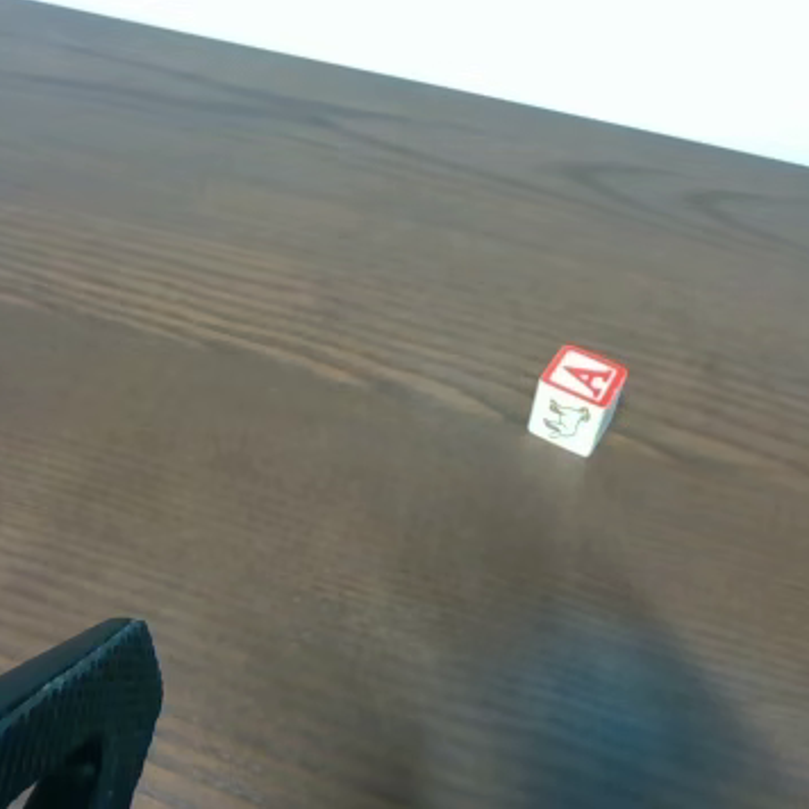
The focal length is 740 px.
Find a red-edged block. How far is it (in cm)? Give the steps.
Pixel: (578, 392)
Edge pixels: (555, 444), (596, 352)
Apparent size = √((596 − 555)² + (444 − 352)²) = 101 px
Physical size ≈ 4.3 cm
Depth = focal length × physical size / apparent size = 740 × 4.3 / 101 = 31.5 cm
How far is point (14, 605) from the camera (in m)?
0.24
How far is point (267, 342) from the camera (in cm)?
34.6
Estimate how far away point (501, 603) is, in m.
0.27
